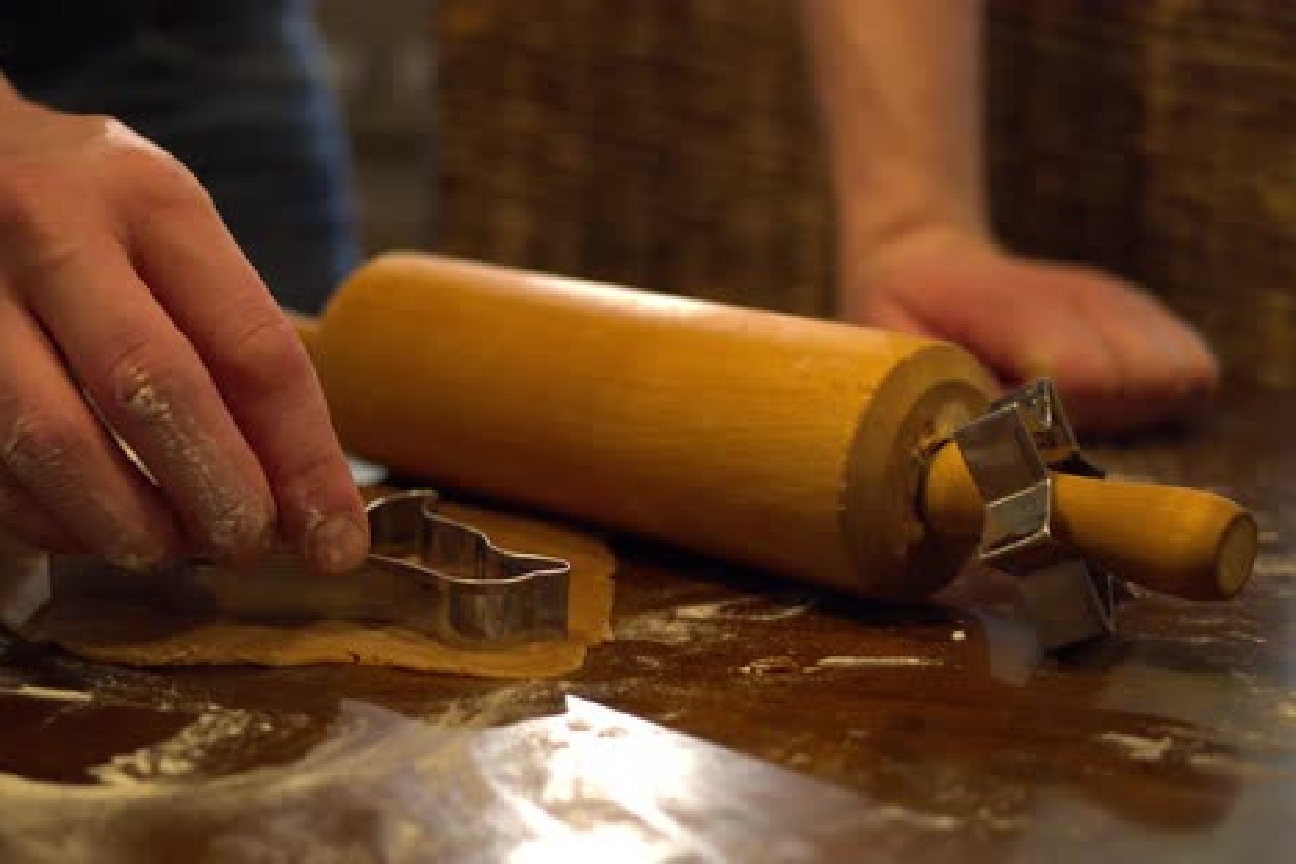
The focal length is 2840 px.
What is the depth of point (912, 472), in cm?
73.9
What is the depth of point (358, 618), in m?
0.736
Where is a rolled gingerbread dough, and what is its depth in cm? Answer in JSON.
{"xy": [209, 641], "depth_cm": 71.7}
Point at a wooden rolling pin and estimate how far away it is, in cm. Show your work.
Position in the image: (715, 427)
Endpoints: (300, 328), (1247, 552)
Span in the image = √((1247 - 300)² + (552 - 328)²) = 973 px
Actual span ≈ 26.3 cm
Distance from the camera = focal length × actual span / span in the image = 2840 × 26.3 / 973 = 76.8 cm
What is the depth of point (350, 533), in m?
0.708
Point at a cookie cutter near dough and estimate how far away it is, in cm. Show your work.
Position in the image: (400, 580)
Endpoints: (56, 574), (566, 585)
Span in the image = √((566 - 56)² + (585 - 574)²) = 510 px
Actual span ≈ 13.2 cm
Distance from the camera = focal length × actual span / span in the image = 2840 × 13.2 / 510 = 73.5 cm
